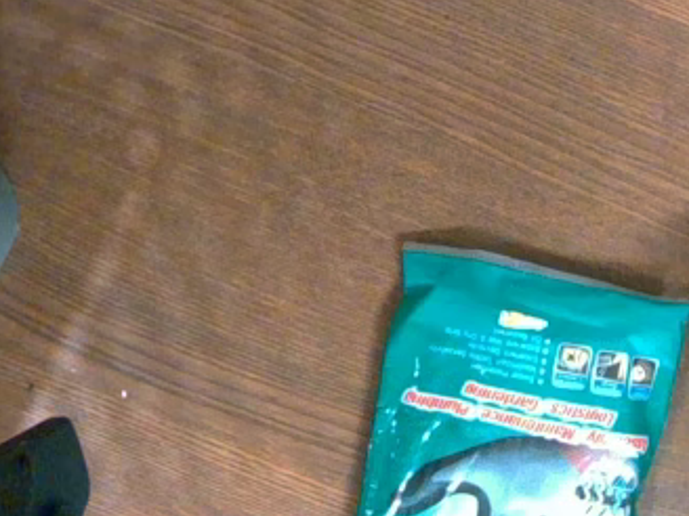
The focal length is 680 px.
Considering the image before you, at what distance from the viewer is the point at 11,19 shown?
0.356 metres

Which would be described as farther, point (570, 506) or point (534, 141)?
point (534, 141)

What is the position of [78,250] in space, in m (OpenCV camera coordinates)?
(-0.128, -0.004, 0.351)

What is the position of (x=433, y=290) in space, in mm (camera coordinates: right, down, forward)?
(43, 15, 322)

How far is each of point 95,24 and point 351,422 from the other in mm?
237

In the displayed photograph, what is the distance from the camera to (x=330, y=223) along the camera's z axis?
342 millimetres

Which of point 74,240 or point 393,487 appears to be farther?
point 74,240

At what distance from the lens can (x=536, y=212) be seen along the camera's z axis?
1.100ft

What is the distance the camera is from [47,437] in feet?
0.305

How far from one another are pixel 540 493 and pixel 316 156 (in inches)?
7.60

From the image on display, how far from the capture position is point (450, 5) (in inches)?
13.42

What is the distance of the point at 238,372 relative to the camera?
1.127ft

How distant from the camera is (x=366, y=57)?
13.51 inches

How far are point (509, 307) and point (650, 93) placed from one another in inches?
5.39

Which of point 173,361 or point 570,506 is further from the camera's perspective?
point 173,361

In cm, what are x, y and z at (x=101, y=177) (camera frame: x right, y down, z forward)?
(-11.8, -4.0, 35.1)

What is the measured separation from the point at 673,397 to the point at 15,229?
332mm

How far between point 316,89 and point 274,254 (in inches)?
3.38

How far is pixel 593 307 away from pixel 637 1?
0.164 meters

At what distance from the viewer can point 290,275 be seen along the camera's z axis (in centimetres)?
34.3

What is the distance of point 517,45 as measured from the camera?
338 millimetres
